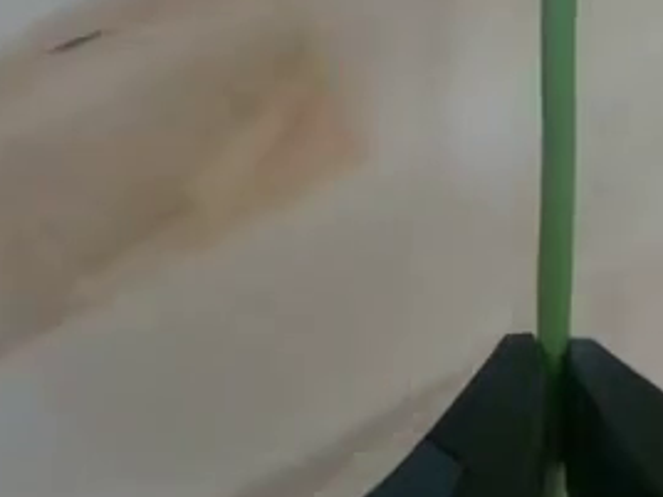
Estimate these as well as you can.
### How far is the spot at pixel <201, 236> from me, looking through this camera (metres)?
~0.147m

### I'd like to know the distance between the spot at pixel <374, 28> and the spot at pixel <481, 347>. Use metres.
~0.063m

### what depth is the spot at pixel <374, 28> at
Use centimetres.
~14.0cm

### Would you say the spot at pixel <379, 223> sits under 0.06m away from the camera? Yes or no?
No

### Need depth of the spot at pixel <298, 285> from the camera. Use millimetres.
~149mm

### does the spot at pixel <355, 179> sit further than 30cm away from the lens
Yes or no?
No

